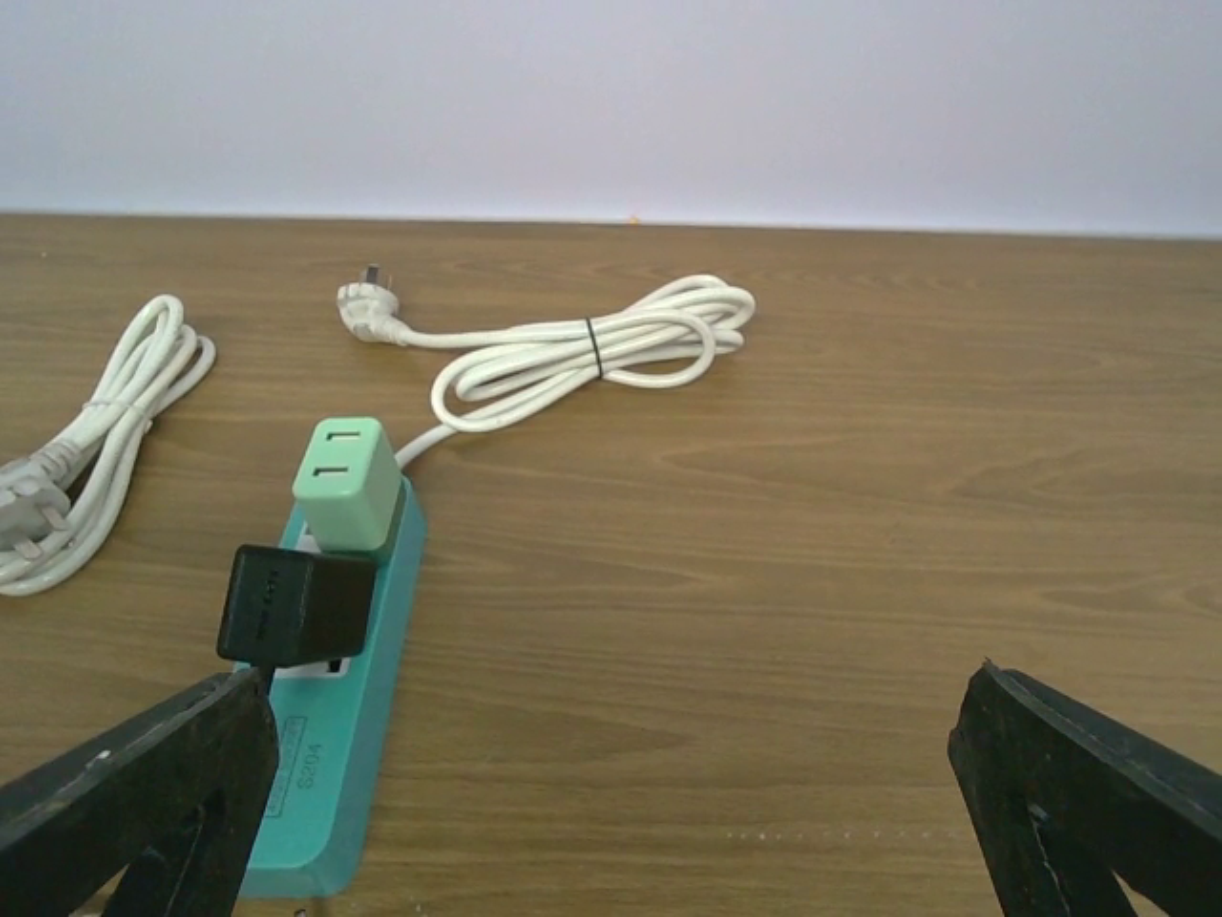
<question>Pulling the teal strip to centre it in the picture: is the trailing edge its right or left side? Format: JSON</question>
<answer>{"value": "left"}</answer>
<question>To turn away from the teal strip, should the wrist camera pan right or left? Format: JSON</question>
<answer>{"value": "right"}</answer>
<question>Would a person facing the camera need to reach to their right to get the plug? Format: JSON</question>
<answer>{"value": "yes"}</answer>
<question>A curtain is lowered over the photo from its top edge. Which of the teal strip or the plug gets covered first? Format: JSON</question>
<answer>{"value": "the plug"}</answer>
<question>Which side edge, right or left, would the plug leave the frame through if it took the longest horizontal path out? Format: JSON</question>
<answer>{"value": "right"}</answer>
